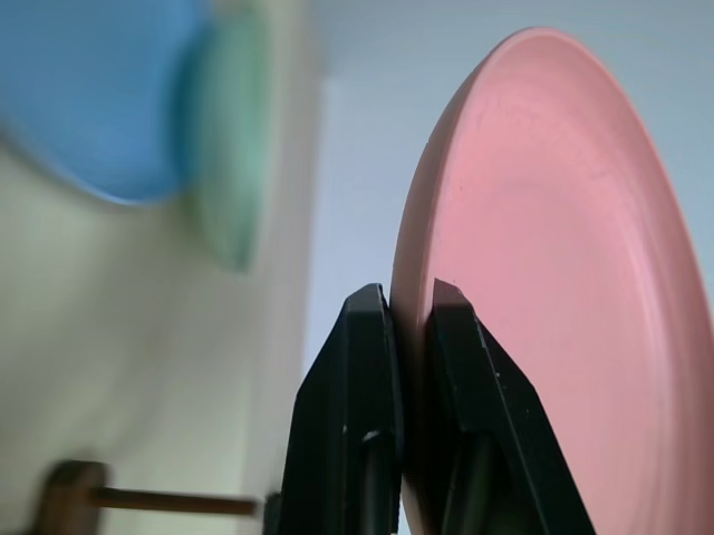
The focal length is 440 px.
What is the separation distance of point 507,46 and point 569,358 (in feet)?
0.366

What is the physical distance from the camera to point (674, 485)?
0.605 ft

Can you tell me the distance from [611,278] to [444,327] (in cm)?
15.9

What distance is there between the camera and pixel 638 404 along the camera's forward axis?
7.53 inches

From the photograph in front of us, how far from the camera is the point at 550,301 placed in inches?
6.29

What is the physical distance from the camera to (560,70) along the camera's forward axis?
15.2 centimetres

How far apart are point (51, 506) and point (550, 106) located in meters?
0.266

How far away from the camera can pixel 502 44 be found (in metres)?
0.116

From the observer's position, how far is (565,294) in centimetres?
16.8

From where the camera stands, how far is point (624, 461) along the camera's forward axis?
0.573 feet

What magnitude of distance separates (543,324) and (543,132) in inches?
2.77

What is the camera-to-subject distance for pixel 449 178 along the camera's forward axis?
0.082m

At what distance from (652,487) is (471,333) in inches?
6.69

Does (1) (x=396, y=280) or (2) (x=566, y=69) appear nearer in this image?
(1) (x=396, y=280)

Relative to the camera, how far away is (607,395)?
0.179 metres

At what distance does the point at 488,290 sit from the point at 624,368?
10.3 cm

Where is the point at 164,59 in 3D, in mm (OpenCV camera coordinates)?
(-116, -129, 272)

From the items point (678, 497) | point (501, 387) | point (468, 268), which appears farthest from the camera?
point (678, 497)

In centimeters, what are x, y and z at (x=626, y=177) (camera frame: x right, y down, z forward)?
(12.2, -4.0, 19.4)

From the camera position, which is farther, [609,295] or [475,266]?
[609,295]

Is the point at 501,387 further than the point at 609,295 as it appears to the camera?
No

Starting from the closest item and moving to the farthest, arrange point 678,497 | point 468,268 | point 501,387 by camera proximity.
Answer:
point 501,387 < point 468,268 < point 678,497

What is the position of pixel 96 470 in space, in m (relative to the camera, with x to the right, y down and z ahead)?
(-0.127, 0.102, 0.217)
